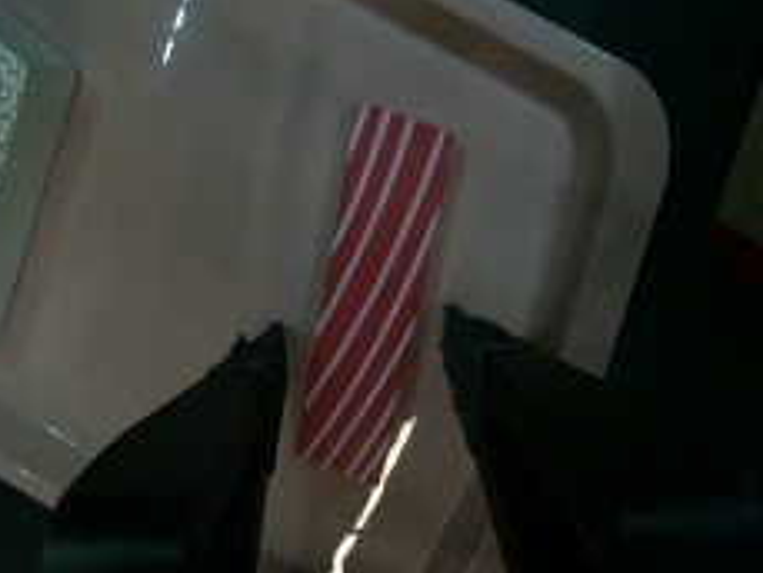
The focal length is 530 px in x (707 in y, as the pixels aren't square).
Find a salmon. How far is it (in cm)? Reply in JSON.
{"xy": [381, 288], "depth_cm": 14.8}
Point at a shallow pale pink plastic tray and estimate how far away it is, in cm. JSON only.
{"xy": [574, 161], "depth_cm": 14.2}
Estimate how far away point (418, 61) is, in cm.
14.7
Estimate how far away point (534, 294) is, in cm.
15.1
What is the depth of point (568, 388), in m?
0.097
